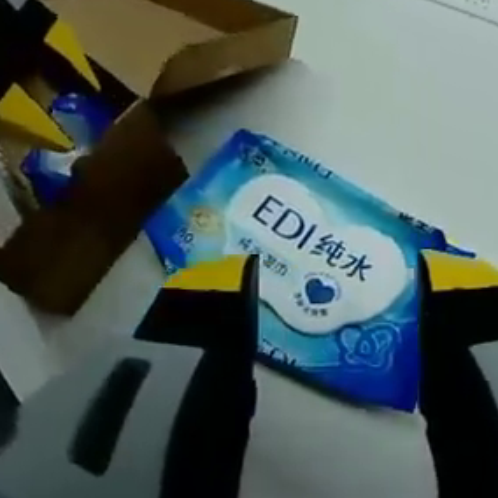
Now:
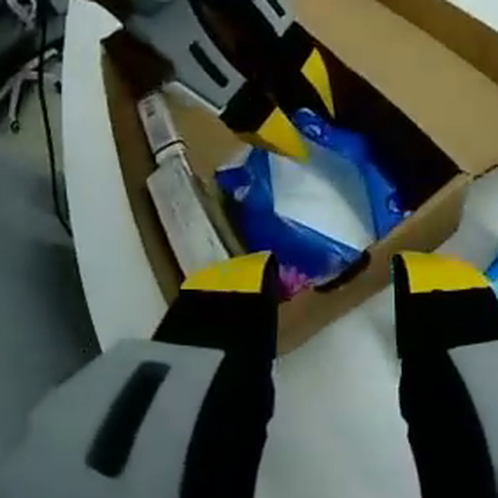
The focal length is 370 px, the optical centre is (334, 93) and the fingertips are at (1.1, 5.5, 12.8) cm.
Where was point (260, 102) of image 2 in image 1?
out of view
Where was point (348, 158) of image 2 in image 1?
[90, 119]
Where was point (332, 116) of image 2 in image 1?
[97, 90]
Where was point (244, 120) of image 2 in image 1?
out of view
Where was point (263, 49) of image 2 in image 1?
[7, 29]
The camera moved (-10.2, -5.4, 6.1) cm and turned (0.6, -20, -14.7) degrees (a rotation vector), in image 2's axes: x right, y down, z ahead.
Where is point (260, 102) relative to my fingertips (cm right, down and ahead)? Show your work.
Match in image 1: out of view, so can't triangulate
Depth ≈ 19.3 cm
Right of the camera = (x - centre x) × depth / focal length = (260 - 334) × 19.3 / 370 = -3.9 cm
Down from the camera = (y - centre y) × depth / focal length = (102 - 93) × 19.3 / 370 = 0.5 cm
Offset = (right, down, depth) - fingertips = (-3.9, 0.5, 19.3) - (1.1, 5.5, 12.8) = (-5.0, -5.0, 6.5) cm
Is that point where the fingertips would close? no
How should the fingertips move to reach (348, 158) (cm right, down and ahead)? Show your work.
Match in image 1: (90, 119)
Lens distortion: too large to triangulate
Depth ≈ 22.5 cm
Right of the camera = (x - centre x) × depth / focal length = (348 - 334) × 22.5 / 370 = 0.9 cm
Down from the camera = (y - centre y) × depth / focal length = (158 - 93) × 22.5 / 370 = 4.0 cm
Offset = (right, down, depth) - fingertips = (0.9, 4.0, 22.5) - (1.1, 5.5, 12.8) = (-0.2, -1.5, 9.7) cm
Is that point where the fingertips would close? no
